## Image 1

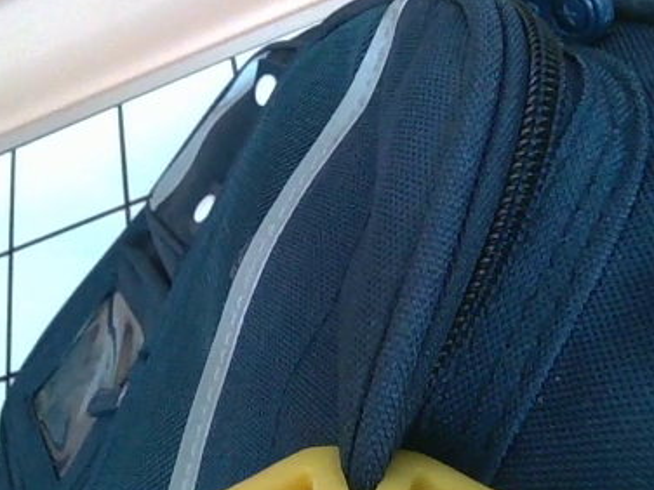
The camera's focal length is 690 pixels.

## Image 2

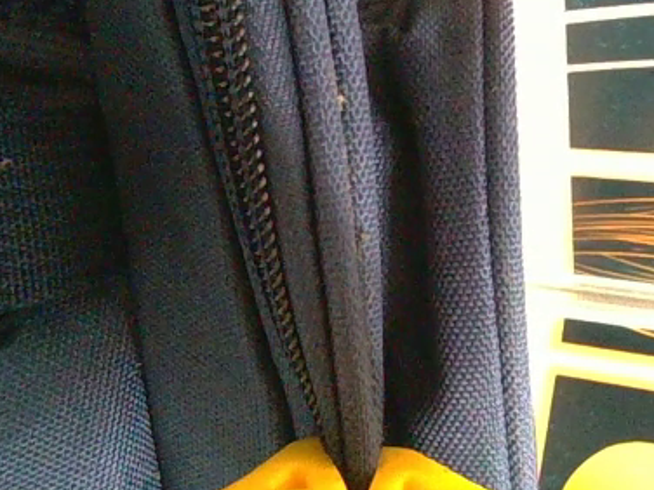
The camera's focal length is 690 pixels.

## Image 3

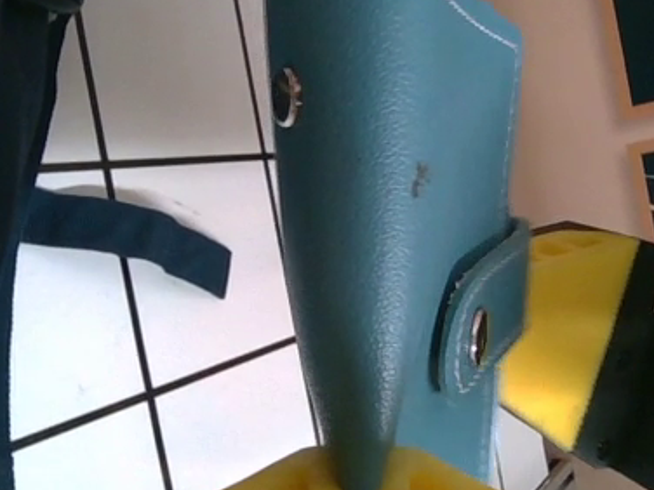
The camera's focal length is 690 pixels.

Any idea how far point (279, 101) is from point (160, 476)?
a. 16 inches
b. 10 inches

b

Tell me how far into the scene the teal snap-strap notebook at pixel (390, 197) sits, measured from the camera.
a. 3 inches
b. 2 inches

a

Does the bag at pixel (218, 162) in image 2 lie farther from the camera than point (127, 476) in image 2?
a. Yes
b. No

b

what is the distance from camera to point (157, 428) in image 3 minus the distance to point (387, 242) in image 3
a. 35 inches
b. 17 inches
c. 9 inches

c

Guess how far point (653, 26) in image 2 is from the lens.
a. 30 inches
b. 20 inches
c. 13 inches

b

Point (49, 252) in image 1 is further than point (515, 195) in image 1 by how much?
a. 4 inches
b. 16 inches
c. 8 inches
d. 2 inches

b

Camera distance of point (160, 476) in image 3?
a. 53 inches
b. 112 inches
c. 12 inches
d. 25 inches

c

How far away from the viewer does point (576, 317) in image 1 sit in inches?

4 inches

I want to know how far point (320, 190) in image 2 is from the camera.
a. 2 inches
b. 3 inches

b

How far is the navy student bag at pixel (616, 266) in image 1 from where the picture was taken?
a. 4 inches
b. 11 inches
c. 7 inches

a

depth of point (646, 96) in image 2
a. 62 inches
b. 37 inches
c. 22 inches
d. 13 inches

c

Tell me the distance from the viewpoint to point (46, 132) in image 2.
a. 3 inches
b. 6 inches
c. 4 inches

c

